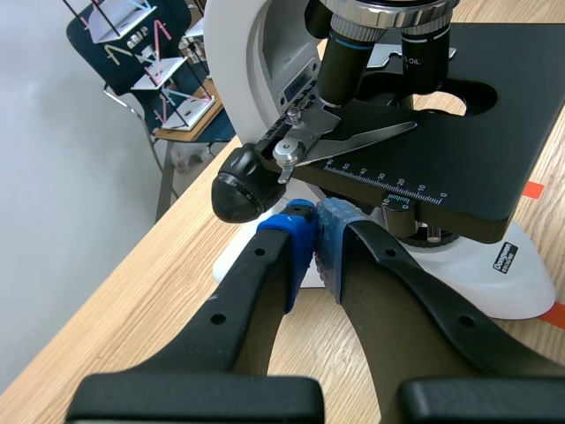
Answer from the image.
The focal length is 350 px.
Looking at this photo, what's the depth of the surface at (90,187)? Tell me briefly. The depth at the surface at (90,187) is 121.8 cm.
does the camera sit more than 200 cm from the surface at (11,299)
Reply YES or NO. NO
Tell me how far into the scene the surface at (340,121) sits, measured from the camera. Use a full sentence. The surface at (340,121) appears at a camera distance of 19.7 cm.
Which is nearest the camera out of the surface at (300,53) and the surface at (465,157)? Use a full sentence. Between the surface at (300,53) and the surface at (465,157), the one that comes first in depth is the surface at (465,157).
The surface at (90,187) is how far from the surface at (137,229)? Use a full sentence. Between the surface at (137,229) and the surface at (90,187), the distance is 24.7 cm.
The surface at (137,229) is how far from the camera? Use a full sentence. The distance from the camera to the surface at (137,229) is 138.9 cm.
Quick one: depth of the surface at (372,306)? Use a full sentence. From the viewpoint of this photo, the surface at (372,306) is 9.5 cm away.
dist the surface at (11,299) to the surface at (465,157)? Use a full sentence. Measured in 3D, the distance from the surface at (11,299) to the surface at (465,157) is 119.4 cm.
